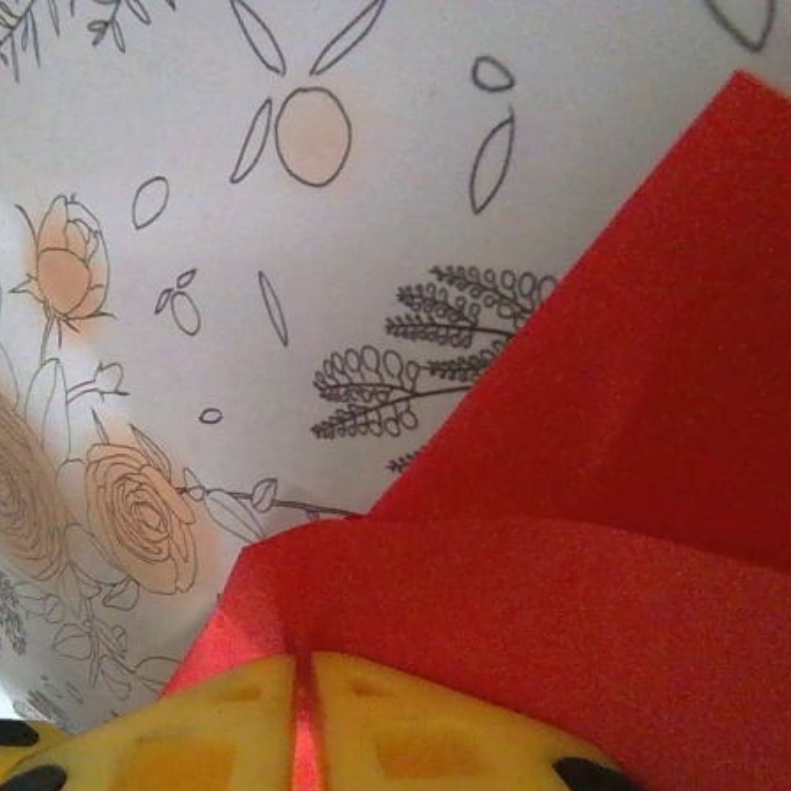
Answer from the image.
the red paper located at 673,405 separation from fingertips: 0.06 m
